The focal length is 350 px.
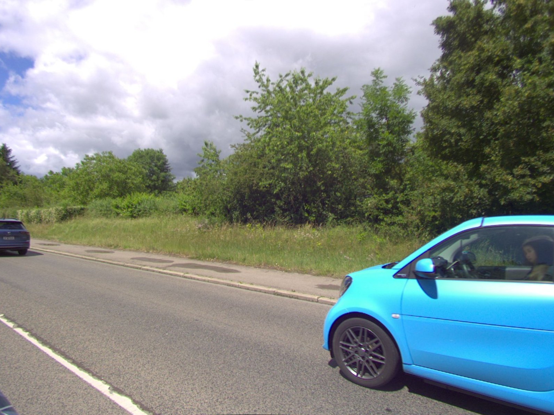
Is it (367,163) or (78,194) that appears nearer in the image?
(367,163)

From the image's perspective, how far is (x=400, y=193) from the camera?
12.4 m

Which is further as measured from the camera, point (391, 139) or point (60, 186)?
point (60, 186)

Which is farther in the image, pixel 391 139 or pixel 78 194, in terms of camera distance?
pixel 78 194

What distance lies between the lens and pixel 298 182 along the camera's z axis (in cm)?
1500

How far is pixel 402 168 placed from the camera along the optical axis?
43.8 ft

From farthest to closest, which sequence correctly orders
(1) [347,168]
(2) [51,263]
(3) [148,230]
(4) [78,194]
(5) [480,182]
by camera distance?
(4) [78,194], (3) [148,230], (1) [347,168], (2) [51,263], (5) [480,182]

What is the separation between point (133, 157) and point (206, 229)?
187 ft

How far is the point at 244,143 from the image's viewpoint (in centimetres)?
1930

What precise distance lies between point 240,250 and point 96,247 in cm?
836

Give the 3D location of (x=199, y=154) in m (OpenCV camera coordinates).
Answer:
(-4.21, -2.86, 18.67)

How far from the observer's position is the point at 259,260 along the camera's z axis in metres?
10.5

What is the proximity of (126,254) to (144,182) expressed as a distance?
28921mm

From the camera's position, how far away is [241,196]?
1743 cm

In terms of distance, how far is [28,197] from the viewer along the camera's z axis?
39.0 m

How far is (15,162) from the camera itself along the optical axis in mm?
65906

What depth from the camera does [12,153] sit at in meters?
65.8

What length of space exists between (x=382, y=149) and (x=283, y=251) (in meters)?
4.94

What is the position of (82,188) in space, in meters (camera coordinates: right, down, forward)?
(-21.18, -2.01, 36.13)

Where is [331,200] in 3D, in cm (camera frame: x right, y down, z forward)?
(229, -29, 1492)

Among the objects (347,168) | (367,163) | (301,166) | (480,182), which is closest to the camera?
(480,182)

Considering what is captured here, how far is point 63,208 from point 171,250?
23.6m

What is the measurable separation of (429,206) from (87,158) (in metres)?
37.8
